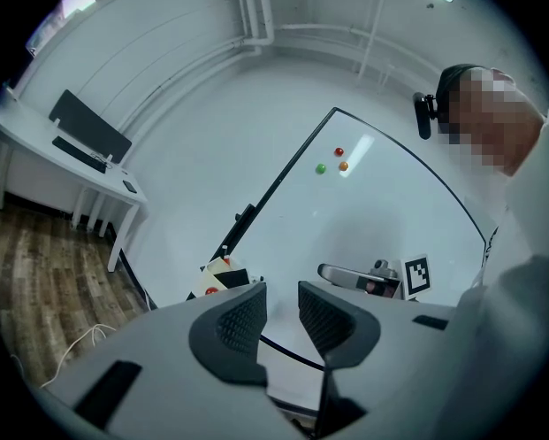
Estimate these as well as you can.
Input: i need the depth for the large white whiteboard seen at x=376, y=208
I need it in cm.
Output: 36.4
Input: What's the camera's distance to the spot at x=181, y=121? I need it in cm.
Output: 57.1
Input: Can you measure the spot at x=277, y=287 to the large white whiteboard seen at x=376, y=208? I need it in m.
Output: 0.392
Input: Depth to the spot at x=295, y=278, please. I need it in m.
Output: 0.358
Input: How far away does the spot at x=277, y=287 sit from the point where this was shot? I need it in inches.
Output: 14.1
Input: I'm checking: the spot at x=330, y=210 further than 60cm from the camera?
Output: nope
